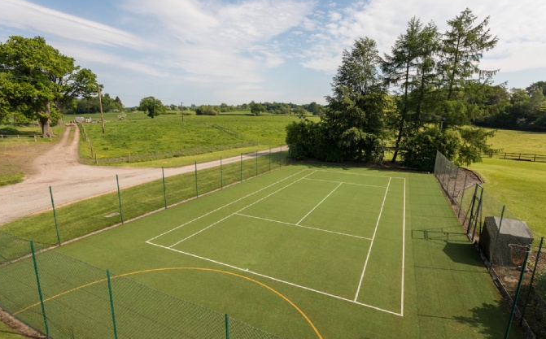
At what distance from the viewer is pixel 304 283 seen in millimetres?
9320

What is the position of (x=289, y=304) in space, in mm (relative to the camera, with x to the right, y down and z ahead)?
(486, 4061, 8231)

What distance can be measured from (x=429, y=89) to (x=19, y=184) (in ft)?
130

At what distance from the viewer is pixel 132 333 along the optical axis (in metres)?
6.87

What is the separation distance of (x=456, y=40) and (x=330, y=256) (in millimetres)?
30910

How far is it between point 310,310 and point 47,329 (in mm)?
6818

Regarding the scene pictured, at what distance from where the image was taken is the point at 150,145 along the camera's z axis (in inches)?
1614

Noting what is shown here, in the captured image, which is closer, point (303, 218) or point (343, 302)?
point (343, 302)

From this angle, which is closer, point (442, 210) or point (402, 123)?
point (442, 210)

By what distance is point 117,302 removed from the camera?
26.3 feet

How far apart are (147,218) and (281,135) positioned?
49.5m

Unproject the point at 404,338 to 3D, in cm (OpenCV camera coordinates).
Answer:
(335, 434, 706)

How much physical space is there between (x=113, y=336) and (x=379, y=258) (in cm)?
933

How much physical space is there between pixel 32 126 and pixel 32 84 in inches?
703

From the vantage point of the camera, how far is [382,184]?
77.4 ft

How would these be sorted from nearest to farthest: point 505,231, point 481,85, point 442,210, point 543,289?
point 543,289 → point 505,231 → point 442,210 → point 481,85

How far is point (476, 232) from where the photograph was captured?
1344cm

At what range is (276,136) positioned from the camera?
60.8 m

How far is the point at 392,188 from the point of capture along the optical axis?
22521 millimetres

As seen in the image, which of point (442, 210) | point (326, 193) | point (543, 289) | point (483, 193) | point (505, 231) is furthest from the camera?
point (326, 193)

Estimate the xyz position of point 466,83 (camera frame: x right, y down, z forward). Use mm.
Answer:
(21183, -9438, 30371)

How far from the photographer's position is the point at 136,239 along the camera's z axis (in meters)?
12.3
